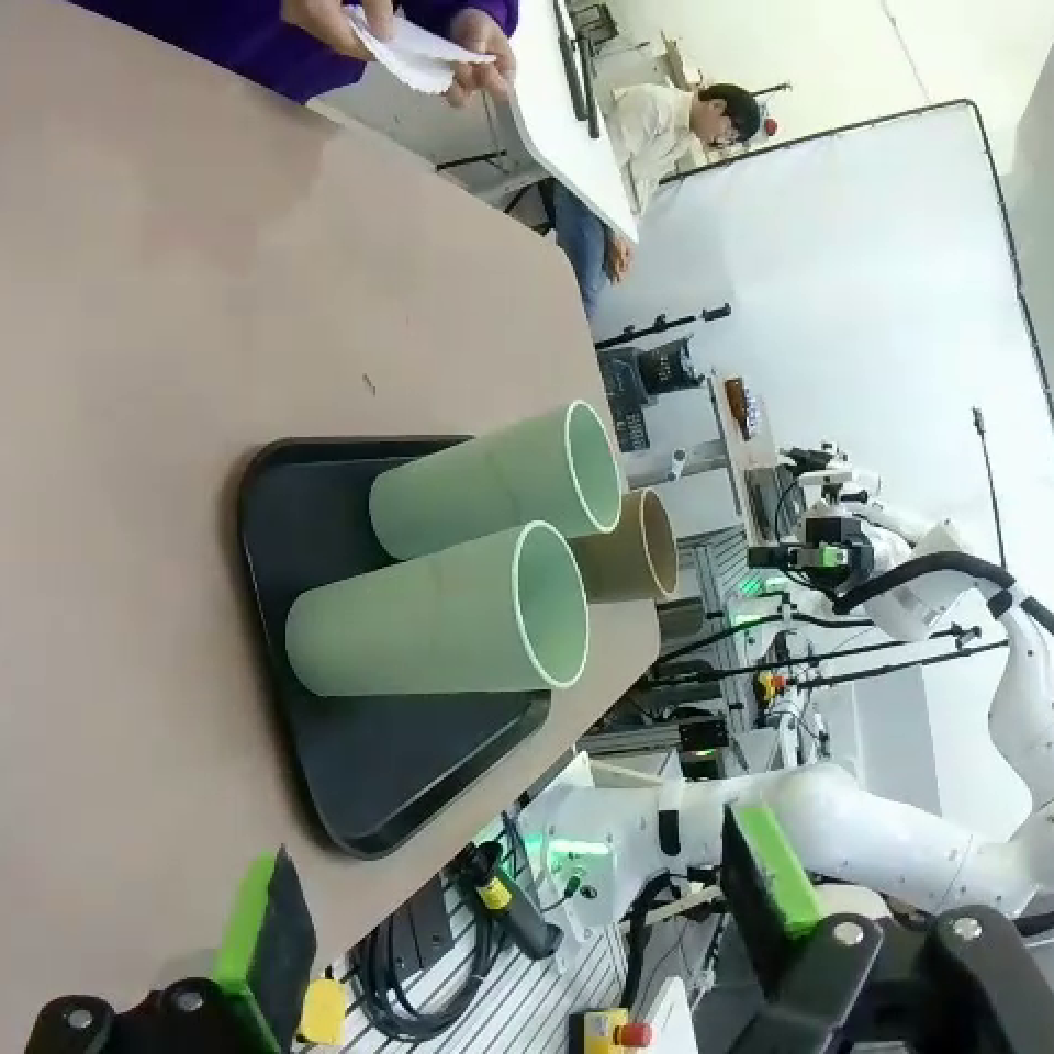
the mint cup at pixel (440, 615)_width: 7.4 cm
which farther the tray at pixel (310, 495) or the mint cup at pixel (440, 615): the tray
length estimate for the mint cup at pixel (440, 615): 16.8 cm
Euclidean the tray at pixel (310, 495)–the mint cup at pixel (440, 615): 14.0 cm
